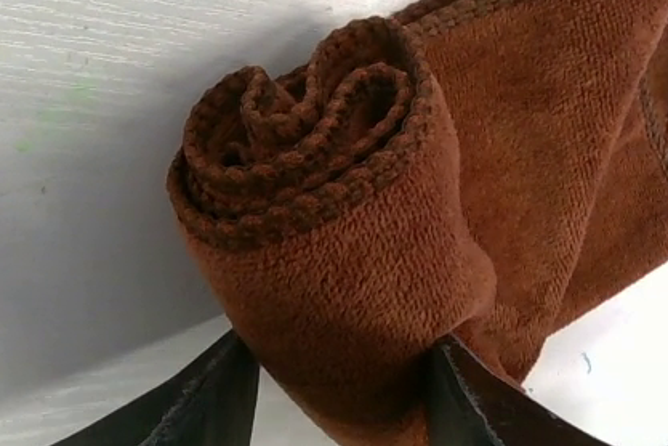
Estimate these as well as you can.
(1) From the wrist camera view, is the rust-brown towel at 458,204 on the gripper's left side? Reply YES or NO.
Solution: NO
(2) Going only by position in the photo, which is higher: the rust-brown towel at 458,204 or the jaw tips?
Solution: the rust-brown towel at 458,204
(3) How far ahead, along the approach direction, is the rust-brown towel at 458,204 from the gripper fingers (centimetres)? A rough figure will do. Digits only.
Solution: 1
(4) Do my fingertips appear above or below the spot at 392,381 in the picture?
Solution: above
